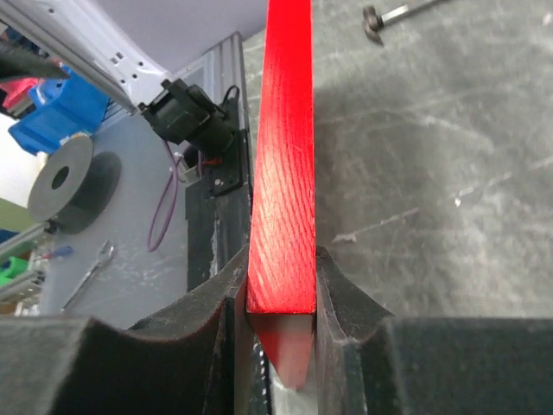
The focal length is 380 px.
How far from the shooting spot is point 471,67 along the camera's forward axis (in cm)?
45.7

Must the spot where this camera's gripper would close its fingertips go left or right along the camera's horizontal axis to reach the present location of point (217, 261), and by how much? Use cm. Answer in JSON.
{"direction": "left", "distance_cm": 8.8}

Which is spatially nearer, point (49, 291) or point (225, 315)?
point (225, 315)

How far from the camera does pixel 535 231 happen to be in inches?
13.47

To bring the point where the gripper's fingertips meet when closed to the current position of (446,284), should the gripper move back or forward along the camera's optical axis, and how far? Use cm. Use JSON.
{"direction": "forward", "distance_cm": 21.8}

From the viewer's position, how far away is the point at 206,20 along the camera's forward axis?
773 millimetres

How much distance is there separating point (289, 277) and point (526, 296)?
1.024 ft

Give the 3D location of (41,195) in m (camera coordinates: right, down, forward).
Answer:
(-0.488, -0.024, 0.810)

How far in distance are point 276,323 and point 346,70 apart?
53.3cm

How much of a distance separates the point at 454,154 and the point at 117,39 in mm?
446

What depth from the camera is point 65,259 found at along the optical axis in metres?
0.77

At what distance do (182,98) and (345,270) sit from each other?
323 millimetres

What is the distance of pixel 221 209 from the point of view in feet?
1.93

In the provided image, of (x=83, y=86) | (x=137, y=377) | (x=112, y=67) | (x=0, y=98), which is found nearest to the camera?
(x=137, y=377)

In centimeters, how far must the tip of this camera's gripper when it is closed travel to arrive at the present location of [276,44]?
9.3

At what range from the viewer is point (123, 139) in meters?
0.86

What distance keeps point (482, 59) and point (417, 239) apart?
25.0 cm

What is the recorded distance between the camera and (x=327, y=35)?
63.8cm

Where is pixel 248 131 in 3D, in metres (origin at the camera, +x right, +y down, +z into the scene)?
(-0.046, -0.128, 0.639)

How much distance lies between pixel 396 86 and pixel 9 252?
887mm

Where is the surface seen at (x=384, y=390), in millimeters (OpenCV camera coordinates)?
(12, 20, 40)

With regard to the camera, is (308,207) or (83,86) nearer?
(308,207)

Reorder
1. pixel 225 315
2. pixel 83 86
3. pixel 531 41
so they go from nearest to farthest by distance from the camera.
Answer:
pixel 225 315 → pixel 531 41 → pixel 83 86

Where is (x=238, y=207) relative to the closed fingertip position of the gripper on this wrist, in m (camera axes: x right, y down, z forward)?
(-0.061, -0.019, 0.422)

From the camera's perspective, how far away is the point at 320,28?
0.66 meters

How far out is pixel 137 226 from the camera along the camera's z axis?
27.01 inches
